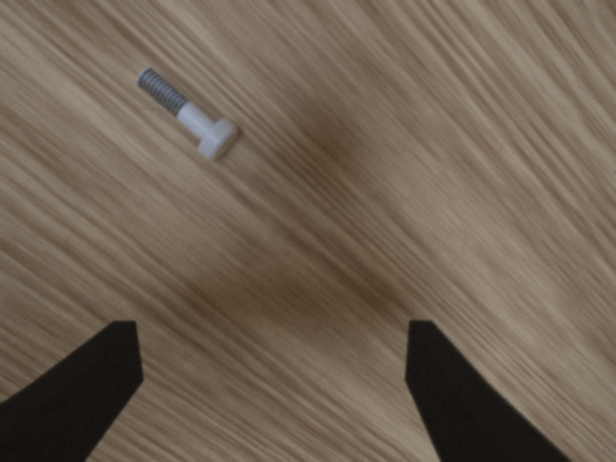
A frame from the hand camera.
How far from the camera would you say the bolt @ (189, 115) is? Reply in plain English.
The camera sees the bolt @ (189, 115) at a depth of 10.6 centimeters.
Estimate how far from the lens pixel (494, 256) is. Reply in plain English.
The estimated depth of pixel (494, 256) from the camera is 13.6 centimeters.
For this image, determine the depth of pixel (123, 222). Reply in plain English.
Along the camera's viewing axis, pixel (123, 222) is 12.6 centimeters out.
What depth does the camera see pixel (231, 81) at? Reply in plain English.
Seen from the camera, pixel (231, 81) lies at a depth of 11.5 centimeters.
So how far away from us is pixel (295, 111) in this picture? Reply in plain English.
Pixel (295, 111) appears at a camera distance of 11.8 centimeters.
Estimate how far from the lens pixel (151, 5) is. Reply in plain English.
Pixel (151, 5) appears at a camera distance of 10.8 centimeters.
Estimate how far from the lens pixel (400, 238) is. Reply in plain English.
The image puts pixel (400, 238) at a depth of 13.2 centimeters.
